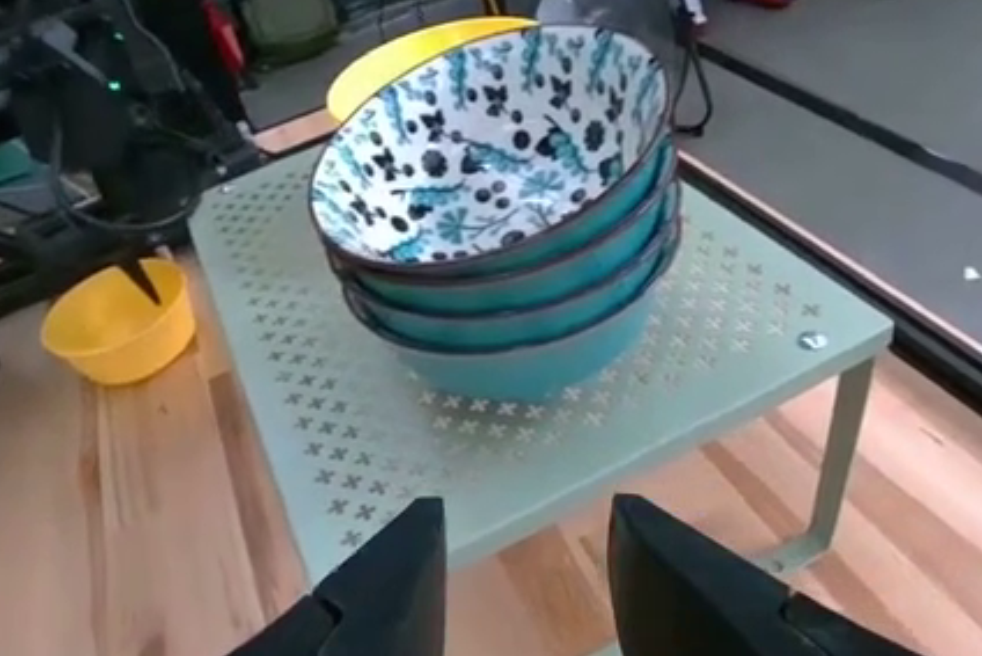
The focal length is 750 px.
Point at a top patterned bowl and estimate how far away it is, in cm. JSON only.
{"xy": [482, 165], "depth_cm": 28.9}
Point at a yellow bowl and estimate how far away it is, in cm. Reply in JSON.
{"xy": [369, 63], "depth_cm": 40.1}
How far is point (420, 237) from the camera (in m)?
0.276
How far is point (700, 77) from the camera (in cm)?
254.9
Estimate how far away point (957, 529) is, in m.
0.375
